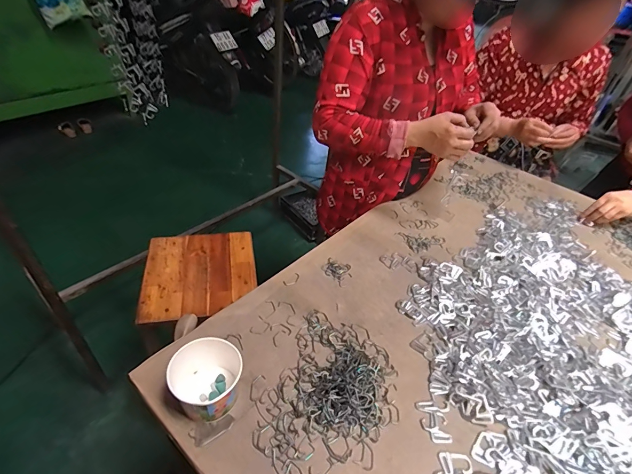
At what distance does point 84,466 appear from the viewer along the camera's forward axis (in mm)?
1152

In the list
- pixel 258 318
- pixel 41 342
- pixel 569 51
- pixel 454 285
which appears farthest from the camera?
pixel 41 342

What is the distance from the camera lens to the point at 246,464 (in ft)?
1.475

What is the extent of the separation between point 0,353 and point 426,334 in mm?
1681

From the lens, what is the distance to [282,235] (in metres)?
2.087

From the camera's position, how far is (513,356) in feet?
1.939

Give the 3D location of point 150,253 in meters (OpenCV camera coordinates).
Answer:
(-0.453, 0.046, 0.965)

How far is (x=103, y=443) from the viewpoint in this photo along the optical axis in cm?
119.6

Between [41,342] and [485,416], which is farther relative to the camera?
[41,342]

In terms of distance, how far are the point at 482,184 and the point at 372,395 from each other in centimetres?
81.0

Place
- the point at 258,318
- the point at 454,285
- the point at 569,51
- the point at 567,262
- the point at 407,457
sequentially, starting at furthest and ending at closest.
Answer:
the point at 569,51, the point at 567,262, the point at 454,285, the point at 258,318, the point at 407,457

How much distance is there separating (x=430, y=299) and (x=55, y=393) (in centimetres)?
139.8

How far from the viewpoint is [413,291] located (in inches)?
27.70

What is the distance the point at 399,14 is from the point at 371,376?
2.390 feet

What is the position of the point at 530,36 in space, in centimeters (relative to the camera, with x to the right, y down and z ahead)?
(71.4, -66.6, 117.1)

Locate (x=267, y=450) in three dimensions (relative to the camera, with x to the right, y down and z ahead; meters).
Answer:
(-0.063, 0.280, 0.462)

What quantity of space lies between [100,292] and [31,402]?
514mm

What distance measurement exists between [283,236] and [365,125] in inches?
53.89

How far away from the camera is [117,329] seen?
1518mm

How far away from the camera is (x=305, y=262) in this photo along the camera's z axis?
0.740 meters

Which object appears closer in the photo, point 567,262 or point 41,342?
point 567,262

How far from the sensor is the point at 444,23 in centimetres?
81.1
